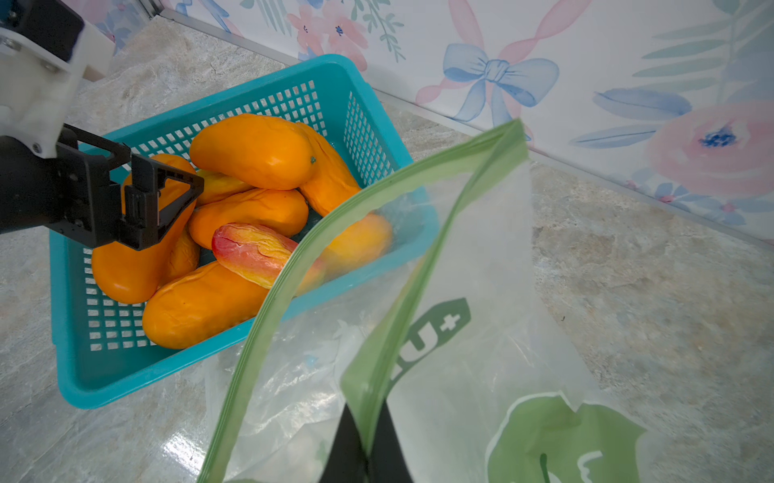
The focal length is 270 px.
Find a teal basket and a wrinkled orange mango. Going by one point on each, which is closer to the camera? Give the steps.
Teal basket: pixel (109, 359), depth: about 25.0 cm
Wrinkled orange mango: pixel (272, 208), depth: about 31.3 cm
Depths: 25.0 < 31.3
Closer to the camera: teal basket
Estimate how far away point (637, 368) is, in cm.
31.7
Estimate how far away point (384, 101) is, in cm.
46.0
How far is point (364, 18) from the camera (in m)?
0.389
